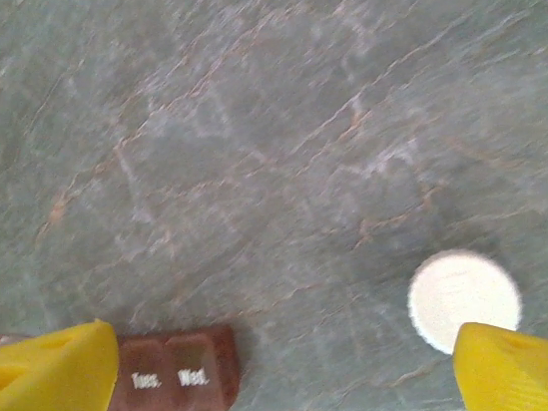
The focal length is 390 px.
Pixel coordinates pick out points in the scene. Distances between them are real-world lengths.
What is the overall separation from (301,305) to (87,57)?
19.4 centimetres

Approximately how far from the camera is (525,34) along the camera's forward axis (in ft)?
0.50

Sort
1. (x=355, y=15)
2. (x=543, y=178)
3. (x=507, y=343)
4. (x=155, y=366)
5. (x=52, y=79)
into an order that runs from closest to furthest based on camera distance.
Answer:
(x=507, y=343) → (x=543, y=178) → (x=355, y=15) → (x=155, y=366) → (x=52, y=79)

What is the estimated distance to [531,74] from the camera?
0.15 m

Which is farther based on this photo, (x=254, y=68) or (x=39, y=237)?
(x=39, y=237)

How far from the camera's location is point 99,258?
0.24 metres

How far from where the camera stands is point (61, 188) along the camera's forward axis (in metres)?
0.25

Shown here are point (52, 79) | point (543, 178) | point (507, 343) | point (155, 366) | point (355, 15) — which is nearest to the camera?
point (507, 343)

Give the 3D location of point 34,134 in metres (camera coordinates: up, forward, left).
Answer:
(0.046, 0.255, 0.155)

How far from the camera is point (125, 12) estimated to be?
0.737 feet

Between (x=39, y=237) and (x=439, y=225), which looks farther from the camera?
(x=39, y=237)

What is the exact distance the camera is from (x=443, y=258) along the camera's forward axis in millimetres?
156

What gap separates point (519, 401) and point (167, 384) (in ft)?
0.55

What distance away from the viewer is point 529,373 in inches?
2.63

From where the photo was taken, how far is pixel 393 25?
171 mm

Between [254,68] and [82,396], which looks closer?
[82,396]

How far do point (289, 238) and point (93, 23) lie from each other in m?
0.18

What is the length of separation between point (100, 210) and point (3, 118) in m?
0.10

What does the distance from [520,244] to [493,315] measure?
3.2cm

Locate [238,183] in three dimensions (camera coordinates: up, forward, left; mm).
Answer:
(12, 203, 18)

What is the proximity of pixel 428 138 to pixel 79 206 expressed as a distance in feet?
0.67

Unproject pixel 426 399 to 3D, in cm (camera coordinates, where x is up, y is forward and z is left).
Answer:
(-8.7, 17.3, -6.8)

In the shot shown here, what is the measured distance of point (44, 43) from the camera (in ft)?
0.82
